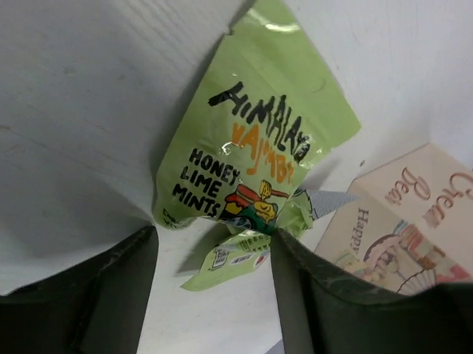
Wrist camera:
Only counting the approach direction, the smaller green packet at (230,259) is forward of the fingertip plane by 0.019 metres.
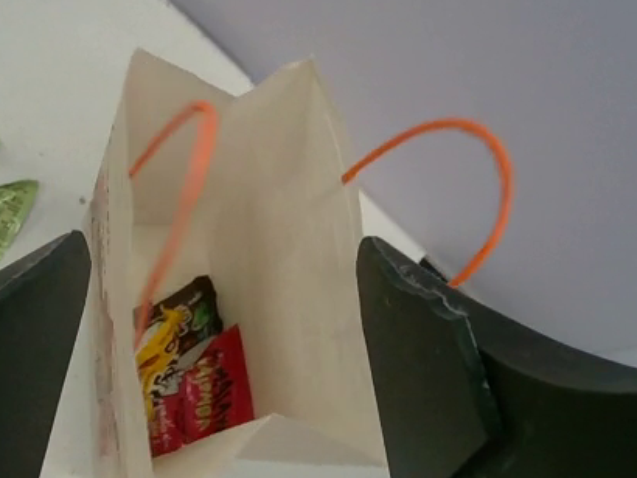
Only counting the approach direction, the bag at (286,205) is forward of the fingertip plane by 0.147 metres.
